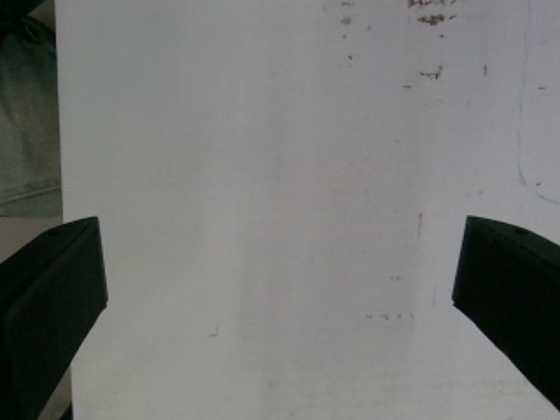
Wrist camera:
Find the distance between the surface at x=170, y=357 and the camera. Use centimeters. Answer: 26 cm
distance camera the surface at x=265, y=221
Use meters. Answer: 0.25 m
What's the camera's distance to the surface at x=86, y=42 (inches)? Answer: 9 in
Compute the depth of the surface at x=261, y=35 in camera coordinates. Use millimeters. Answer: 241 mm
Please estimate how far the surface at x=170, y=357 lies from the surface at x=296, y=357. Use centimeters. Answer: 9 cm
